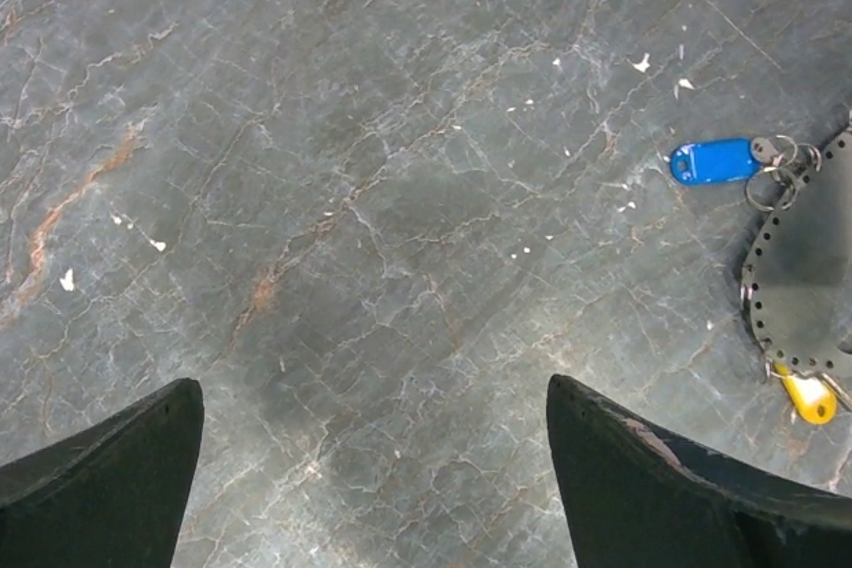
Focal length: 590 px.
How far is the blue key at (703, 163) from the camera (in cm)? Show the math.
Real size ≈ 4.3 cm
Edge pixels: (671, 168), (752, 157)
Size in the image = sqrt((752 - 671)^2 + (168 - 157)^2) = 82 px
Depth = focal length * real size / size in the image = 590 * 4.3 / 82 = 30.9 cm
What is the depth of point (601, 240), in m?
0.30
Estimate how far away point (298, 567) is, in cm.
28.8
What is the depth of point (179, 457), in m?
0.13
